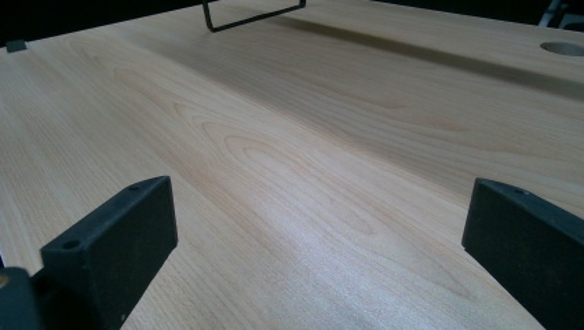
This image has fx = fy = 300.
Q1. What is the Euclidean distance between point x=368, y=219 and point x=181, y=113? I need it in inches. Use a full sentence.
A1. The estimated distance from point x=181, y=113 to point x=368, y=219 is 6.2 inches.

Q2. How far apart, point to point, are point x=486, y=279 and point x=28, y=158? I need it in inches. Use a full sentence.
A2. The distance separating point x=486, y=279 and point x=28, y=158 is roughly 9.9 inches.

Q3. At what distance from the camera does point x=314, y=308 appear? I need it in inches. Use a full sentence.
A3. From the lens, point x=314, y=308 is about 4.3 inches away.

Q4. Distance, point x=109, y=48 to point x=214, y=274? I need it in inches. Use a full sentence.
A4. Taking depth into account, point x=109, y=48 and point x=214, y=274 are 12.8 inches apart.

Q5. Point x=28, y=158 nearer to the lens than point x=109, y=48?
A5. yes

